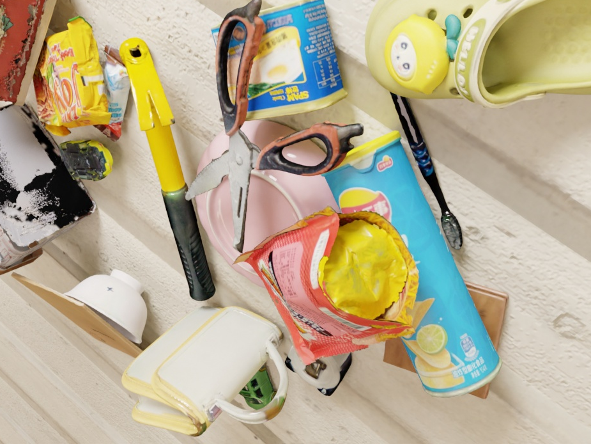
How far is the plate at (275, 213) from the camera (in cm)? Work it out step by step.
Edge pixels: (320, 140), (215, 250)
Real size ≈ 15.2 cm
Apparent size = √((320 − 215)² + (250 − 140)²) = 152 px
Focal length ≈ 590 px
Depth = focal length × real size / apparent size = 590 × 15.2 / 152 = 59.0 cm
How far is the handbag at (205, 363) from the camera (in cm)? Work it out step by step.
Edge pixels: (122, 375), (287, 375)
Real size ≈ 17.9 cm
Apparent size = 287 − 122 = 165 px
Depth = focal length × real size / apparent size = 590 × 17.9 / 165 = 64.0 cm
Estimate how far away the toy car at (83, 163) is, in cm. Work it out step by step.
Edge pixels: (63, 158), (113, 158)
Real size ≈ 6.1 cm
Apparent size = 113 − 63 = 50 px
Depth = focal length × real size / apparent size = 590 × 6.1 / 50 = 72.0 cm
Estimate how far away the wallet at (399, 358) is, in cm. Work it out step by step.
Edge pixels: (384, 351), (490, 383)
Real size ≈ 10.3 cm
Apparent size = √((490 − 384)² + (383 − 351)²) = 111 px
Depth = focal length × real size / apparent size = 590 × 10.3 / 111 = 54.7 cm
